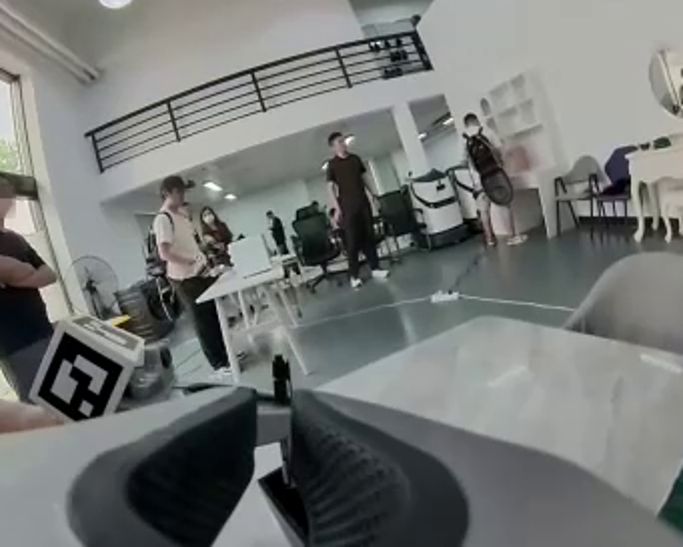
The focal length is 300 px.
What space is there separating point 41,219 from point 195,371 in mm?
3183

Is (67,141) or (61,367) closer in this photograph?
(61,367)

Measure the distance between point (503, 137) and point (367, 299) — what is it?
2.95 m

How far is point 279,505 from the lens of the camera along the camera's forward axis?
22.8cm

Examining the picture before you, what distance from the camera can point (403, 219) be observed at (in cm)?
459.1

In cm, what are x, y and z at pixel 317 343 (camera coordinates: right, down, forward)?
(-20.2, 62.6, 268.0)

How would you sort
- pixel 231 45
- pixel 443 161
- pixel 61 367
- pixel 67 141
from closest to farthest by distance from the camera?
pixel 61 367
pixel 67 141
pixel 231 45
pixel 443 161

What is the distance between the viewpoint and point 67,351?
0.16 m

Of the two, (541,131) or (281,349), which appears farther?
(541,131)

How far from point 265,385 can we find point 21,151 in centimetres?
465.9

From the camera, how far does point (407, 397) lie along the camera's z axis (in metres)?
0.52

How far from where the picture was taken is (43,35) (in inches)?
85.07

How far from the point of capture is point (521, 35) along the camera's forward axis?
284.7cm

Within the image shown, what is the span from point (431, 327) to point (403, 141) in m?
3.66

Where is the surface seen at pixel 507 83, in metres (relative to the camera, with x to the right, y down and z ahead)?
(2.240, -2.335, 3.335)

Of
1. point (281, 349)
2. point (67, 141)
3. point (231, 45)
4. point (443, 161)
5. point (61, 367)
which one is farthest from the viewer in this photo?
point (443, 161)

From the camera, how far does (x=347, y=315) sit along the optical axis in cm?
311.2

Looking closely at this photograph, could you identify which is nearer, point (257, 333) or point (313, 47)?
point (257, 333)

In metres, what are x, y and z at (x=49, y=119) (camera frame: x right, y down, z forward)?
(-4.235, -2.247, 2.794)

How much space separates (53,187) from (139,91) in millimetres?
2344

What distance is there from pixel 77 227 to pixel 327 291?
3.80 meters

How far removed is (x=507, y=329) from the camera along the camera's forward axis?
2.078 feet

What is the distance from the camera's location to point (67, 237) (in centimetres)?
304.3
